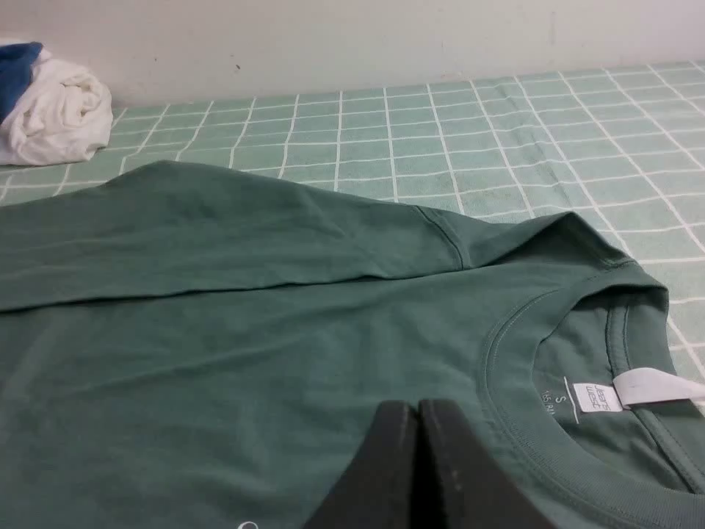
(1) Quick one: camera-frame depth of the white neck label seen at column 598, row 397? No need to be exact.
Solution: About 31 cm.
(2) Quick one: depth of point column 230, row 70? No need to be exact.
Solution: About 75 cm.
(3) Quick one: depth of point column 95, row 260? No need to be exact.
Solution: About 48 cm.
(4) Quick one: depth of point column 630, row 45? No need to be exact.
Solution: About 71 cm.
